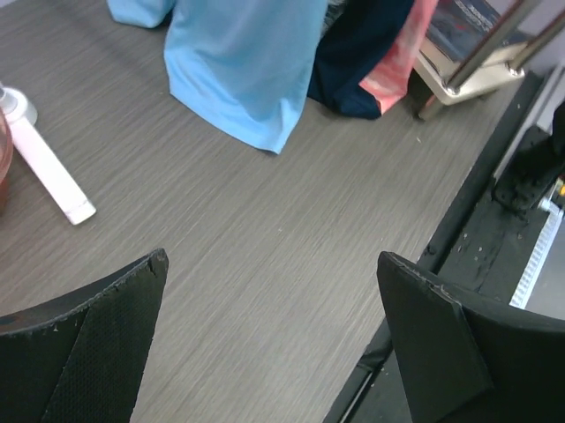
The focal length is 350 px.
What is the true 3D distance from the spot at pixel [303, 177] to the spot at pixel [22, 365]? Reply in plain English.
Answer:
Close to 445 millimetres.
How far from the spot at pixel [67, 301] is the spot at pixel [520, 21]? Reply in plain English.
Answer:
Roughly 530 millimetres.
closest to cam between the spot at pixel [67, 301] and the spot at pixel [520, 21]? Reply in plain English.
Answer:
The spot at pixel [67, 301] is nearer.
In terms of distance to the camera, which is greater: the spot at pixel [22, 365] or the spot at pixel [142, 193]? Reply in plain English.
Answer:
I'd go with the spot at pixel [142, 193].
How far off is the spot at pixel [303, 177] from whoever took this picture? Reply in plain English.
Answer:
Its depth is about 495 millimetres.
